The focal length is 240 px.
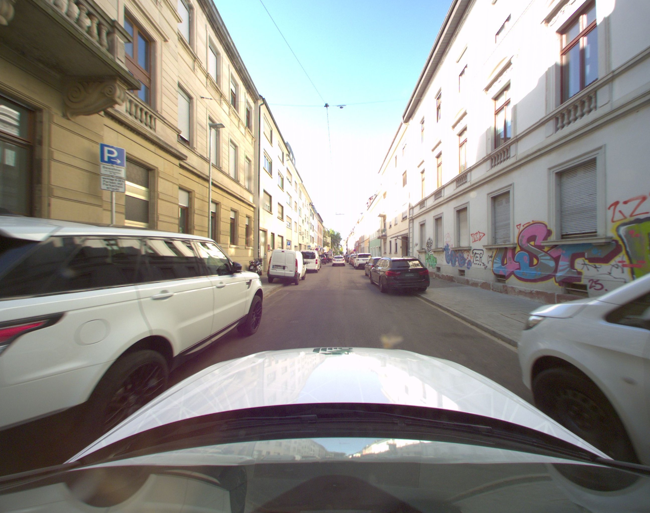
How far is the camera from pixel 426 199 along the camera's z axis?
16.3 m

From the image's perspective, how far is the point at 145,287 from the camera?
2.12m

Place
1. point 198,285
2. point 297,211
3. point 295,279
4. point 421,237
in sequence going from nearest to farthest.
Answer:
point 198,285 < point 295,279 < point 421,237 < point 297,211

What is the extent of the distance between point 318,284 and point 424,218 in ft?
29.8

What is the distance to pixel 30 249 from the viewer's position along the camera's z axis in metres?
1.54

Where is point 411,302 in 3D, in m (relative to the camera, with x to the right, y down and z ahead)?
(2.70, 1.54, 8.02)

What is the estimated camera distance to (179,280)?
258cm

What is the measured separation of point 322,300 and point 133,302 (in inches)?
252

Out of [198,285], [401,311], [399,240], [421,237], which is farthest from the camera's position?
[399,240]

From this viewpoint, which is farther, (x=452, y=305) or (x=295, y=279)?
(x=295, y=279)

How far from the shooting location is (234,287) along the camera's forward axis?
379 centimetres

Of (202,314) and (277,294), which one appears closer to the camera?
(202,314)

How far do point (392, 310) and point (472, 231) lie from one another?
21.3 ft

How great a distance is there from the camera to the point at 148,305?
212cm

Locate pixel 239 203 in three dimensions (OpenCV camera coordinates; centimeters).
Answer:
(-547, -311, 1479)

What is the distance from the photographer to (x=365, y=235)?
183 ft

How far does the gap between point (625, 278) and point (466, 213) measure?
10.9 m

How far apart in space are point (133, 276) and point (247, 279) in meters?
2.32

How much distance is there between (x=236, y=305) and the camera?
390cm

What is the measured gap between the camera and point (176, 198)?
27.6 feet

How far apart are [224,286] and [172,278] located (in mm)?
1052

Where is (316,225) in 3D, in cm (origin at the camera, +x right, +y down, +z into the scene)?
(-354, -783, 6581)
